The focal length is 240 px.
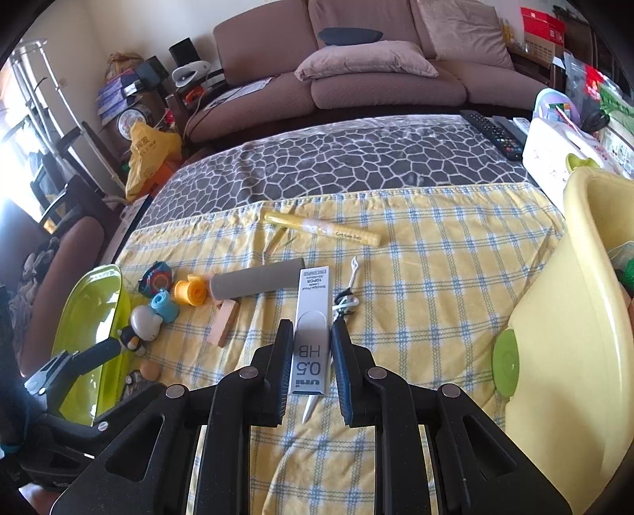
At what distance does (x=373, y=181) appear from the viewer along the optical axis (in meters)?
0.319

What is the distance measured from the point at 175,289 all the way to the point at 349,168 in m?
0.294

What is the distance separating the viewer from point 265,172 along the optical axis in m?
0.397

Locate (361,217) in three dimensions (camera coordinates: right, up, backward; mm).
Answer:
(60, 54, -279)

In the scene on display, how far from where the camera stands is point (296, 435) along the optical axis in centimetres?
16.3

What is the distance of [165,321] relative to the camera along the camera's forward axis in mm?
251

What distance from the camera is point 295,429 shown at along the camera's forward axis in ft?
0.546

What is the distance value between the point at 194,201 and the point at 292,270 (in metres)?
0.293

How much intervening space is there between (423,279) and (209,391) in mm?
207

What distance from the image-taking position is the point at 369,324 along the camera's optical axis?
20.6cm

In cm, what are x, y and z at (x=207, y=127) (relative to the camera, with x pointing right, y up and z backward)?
(-45.4, 59.5, -88.4)

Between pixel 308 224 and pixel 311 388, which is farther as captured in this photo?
pixel 308 224

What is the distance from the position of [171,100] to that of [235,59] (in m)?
0.566

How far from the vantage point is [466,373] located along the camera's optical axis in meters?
0.156

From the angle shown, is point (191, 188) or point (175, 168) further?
point (175, 168)

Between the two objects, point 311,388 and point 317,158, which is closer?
point 311,388

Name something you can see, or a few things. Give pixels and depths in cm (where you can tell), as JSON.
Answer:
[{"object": "checked cloth", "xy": [416, 285], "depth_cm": 21.6}, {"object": "yellow bin", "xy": [555, 357]}, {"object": "lead case", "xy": [311, 337], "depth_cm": 12.0}]

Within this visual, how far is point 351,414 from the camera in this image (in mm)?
64
